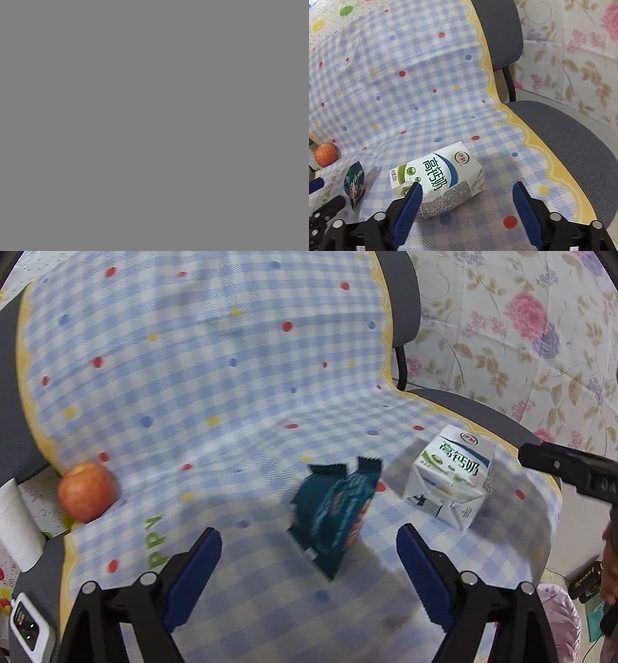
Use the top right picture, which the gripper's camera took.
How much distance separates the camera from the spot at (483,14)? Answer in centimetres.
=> 31.6 centimetres.
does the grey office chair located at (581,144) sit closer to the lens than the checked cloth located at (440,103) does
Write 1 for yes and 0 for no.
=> 1
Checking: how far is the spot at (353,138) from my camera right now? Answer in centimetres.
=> 36.9 centimetres.
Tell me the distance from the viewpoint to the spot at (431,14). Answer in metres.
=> 0.308 metres.
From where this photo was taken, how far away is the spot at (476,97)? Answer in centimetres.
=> 40.3 centimetres.
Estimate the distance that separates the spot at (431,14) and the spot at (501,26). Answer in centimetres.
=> 17.0 centimetres.
